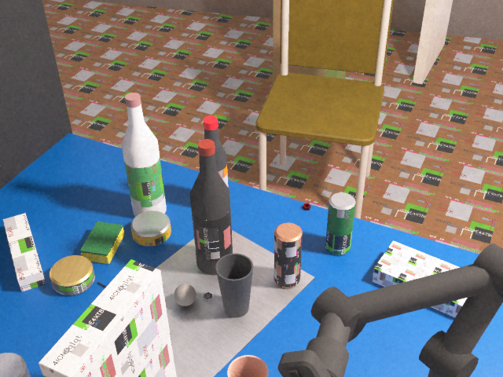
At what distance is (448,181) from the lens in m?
2.849

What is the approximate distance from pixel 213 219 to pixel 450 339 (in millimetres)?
491

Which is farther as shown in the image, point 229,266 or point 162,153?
point 162,153

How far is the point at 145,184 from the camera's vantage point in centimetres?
139.7

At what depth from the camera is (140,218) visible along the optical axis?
141.7cm

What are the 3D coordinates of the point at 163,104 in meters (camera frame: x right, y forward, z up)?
(-0.458, 3.373, 0.433)

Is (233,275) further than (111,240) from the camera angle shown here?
No

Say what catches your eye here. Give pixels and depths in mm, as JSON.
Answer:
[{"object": "bottle", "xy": [142, 161], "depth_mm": 1359}, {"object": "sponge", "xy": [102, 242], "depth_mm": 1368}]

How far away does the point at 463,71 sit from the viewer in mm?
3595

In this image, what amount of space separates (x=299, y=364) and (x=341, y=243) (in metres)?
0.549

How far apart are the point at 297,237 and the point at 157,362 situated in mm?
348

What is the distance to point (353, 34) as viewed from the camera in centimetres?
249.5

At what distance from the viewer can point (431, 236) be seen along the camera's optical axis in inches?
101.67

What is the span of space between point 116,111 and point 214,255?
7.204 feet

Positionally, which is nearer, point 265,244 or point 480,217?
point 265,244

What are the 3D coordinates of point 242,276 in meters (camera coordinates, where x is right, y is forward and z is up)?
(-0.017, 1.238, -0.167)

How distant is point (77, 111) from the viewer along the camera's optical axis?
10.935ft

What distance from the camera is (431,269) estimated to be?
4.198 feet
